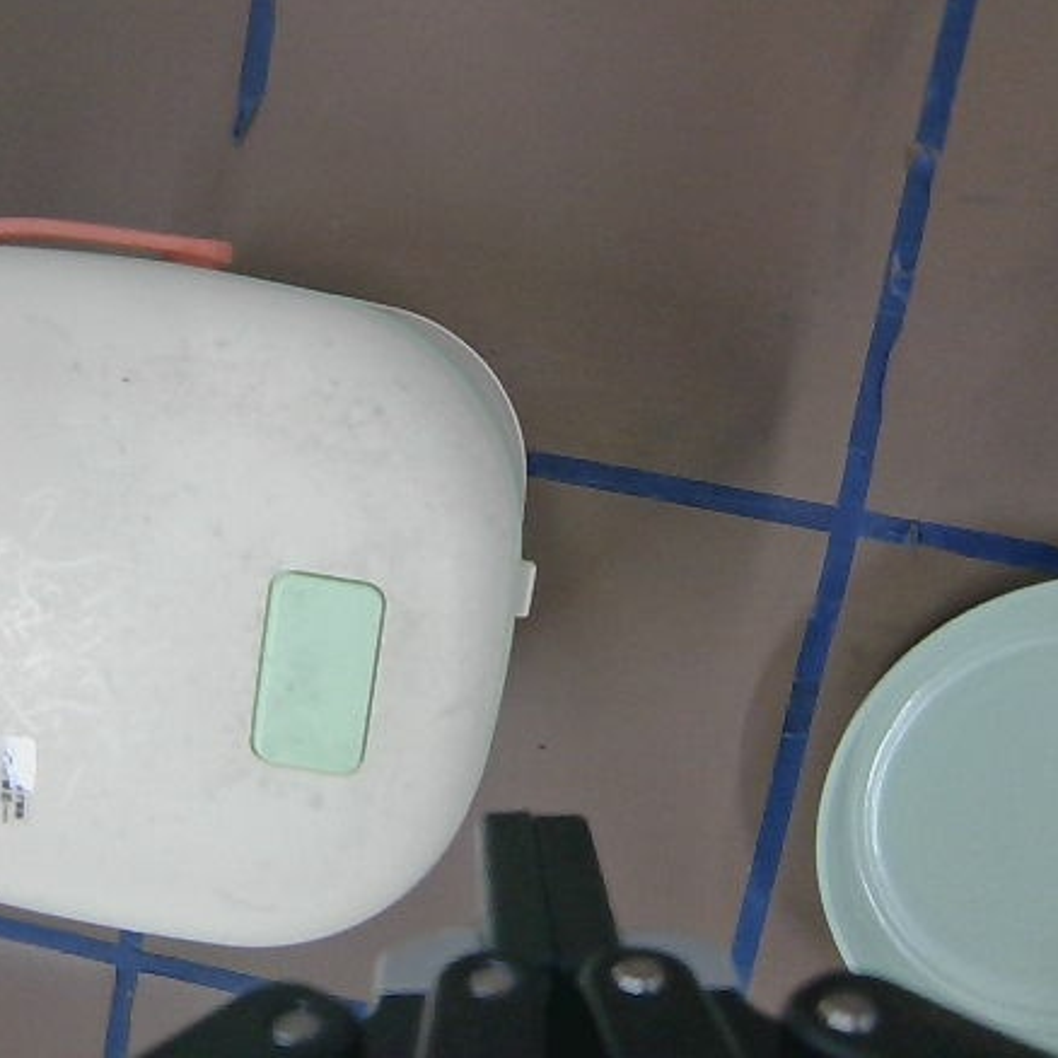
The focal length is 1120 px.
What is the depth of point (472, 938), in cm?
13.5
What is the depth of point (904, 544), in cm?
41.0
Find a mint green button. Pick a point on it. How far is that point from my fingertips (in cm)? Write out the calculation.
Where the fingertips would meet: at (534, 890), depth ≈ 16.0 cm
Mint green button: at (324, 621), depth ≈ 24.6 cm
Forward = object depth - fingertip depth = 24.6 - 16.0 = 8.6 cm
Right of the fingertips ≈ -4.0 cm
Down from the fingertips ≈ -2.7 cm
Total distance = √(forward² + right² + down²) = √(8.6² + (-4.0)² + (-2.7)²) = 9.9 cm
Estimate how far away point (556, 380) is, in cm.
41.6
